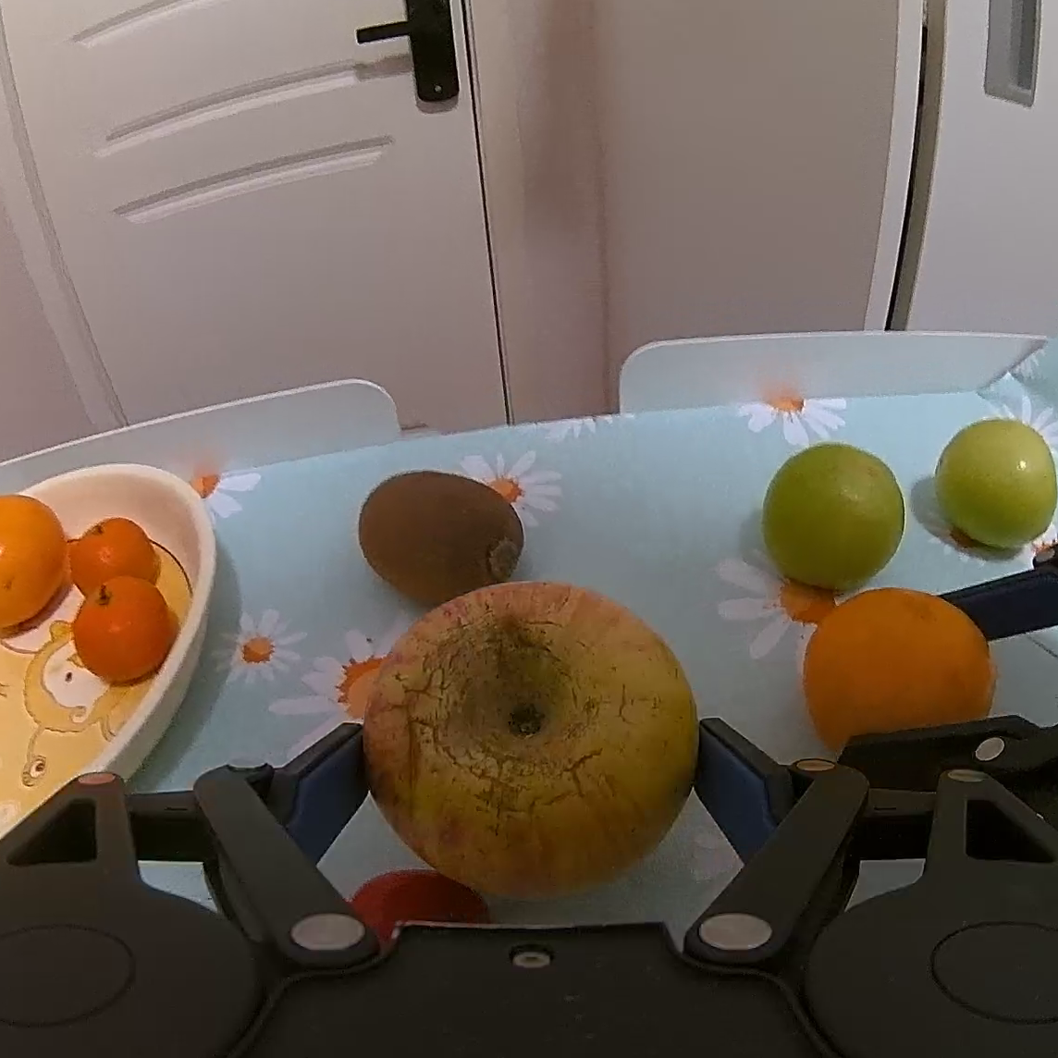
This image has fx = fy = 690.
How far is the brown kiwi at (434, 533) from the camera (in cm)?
24.5
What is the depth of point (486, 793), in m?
0.119
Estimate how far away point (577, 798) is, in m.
0.118
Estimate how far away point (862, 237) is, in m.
0.356
